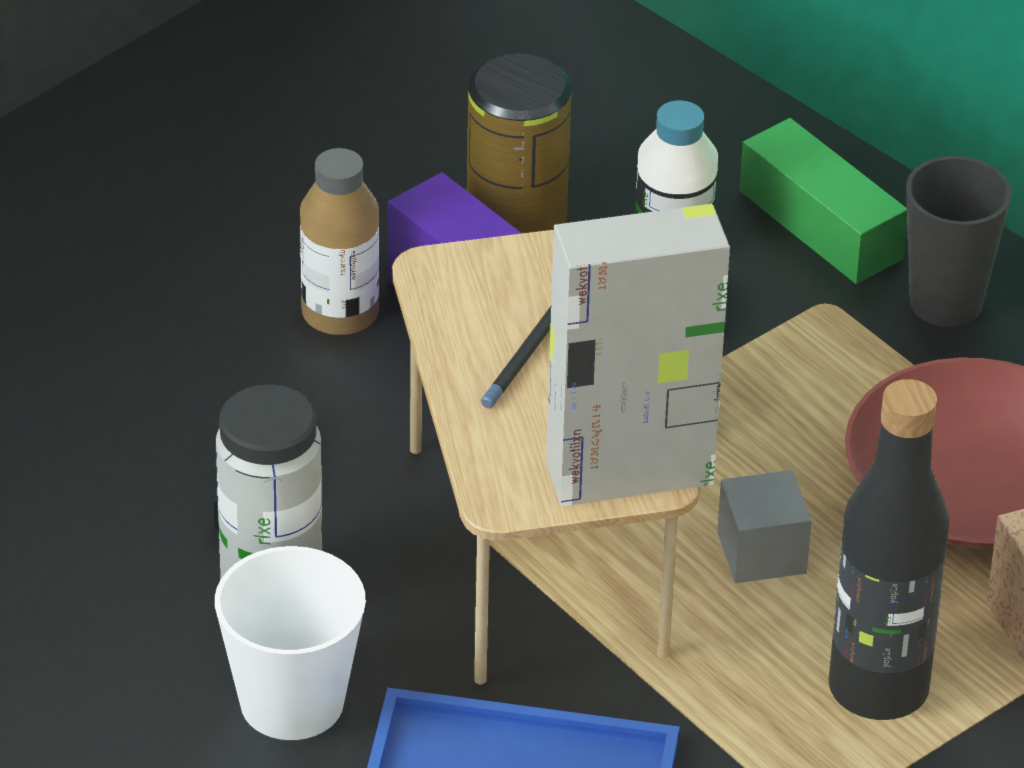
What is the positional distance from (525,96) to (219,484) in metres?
0.38

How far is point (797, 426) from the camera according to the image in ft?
9.34

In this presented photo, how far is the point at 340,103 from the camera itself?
3073 mm

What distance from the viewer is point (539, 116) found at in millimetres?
2881

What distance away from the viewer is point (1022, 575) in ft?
8.76

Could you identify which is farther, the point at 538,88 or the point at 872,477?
the point at 538,88

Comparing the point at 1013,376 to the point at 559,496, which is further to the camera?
the point at 1013,376

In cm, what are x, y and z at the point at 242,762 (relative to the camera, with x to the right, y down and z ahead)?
(-15.6, 21.9, 263.1)

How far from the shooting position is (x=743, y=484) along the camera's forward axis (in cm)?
274.3

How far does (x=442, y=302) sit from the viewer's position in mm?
2706

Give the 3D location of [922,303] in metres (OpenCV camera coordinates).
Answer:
(0.263, -0.052, 2.913)

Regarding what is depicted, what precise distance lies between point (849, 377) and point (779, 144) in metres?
0.19

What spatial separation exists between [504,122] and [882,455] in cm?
44.7

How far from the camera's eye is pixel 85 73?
3.09m

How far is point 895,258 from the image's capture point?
296.0 centimetres

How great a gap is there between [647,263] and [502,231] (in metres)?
0.42

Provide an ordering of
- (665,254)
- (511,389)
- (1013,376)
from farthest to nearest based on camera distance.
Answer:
(1013,376) > (511,389) > (665,254)
